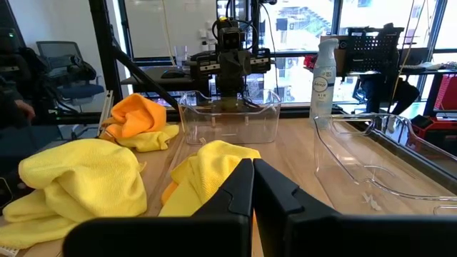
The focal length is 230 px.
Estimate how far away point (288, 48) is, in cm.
313.6
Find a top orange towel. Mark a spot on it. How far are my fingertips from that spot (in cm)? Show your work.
Where the fingertips would meet: at (254, 169), depth ≈ 10.9 cm
Top orange towel: at (138, 114), depth ≈ 59.1 cm
Forward = object depth − fingertip depth = 59.1 − 10.9 = 48.2 cm
Right of the fingertips ≈ -24.9 cm
Down from the fingertips ≈ -5.7 cm
Straight-line distance = √(forward² + right² + down²) = √(48.2² + (-24.9)² + (-5.7)²) = 54.6 cm
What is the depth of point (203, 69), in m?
0.555
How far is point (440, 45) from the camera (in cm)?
259.7
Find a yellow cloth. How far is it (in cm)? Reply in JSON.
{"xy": [83, 175], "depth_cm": 33.5}
